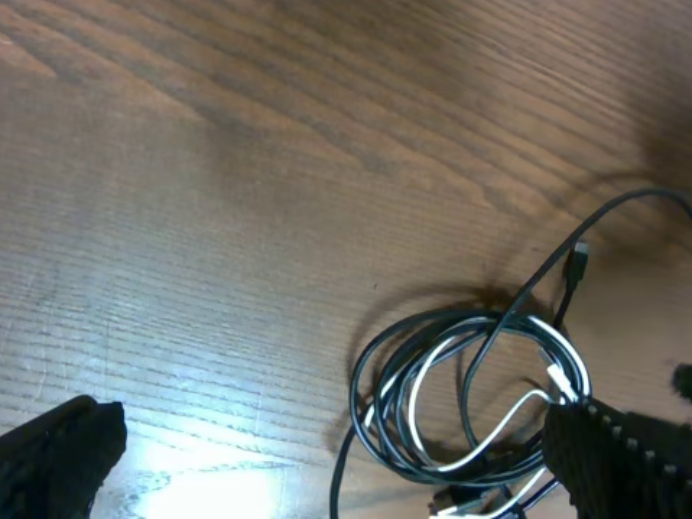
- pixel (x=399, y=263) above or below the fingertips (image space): above
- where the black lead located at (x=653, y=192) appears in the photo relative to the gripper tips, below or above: above
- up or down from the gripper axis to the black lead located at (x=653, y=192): down
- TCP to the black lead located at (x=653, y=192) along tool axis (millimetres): 237
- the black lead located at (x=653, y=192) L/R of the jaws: right
